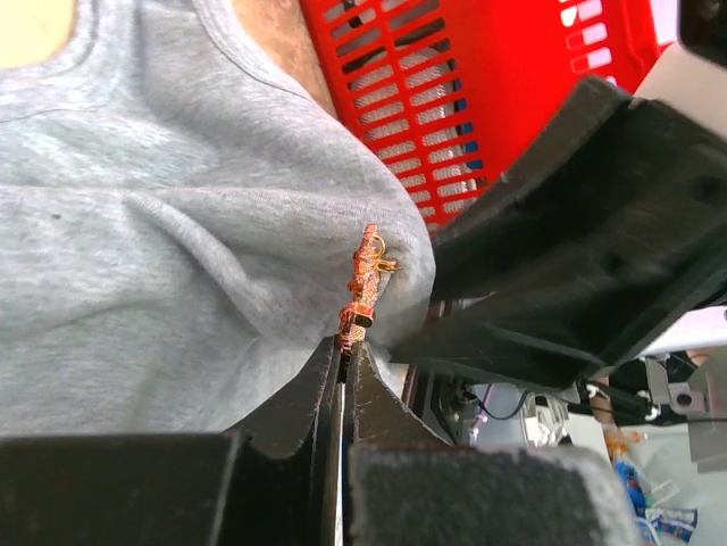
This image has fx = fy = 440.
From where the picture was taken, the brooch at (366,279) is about 13.0 centimetres away.
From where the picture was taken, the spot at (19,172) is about 13.8 centimetres away.
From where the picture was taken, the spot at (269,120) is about 17.2 centimetres away.
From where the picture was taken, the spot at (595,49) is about 29.5 centimetres away.
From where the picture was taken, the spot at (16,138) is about 14.0 centimetres away.
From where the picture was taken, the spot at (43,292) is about 12.5 centimetres away.
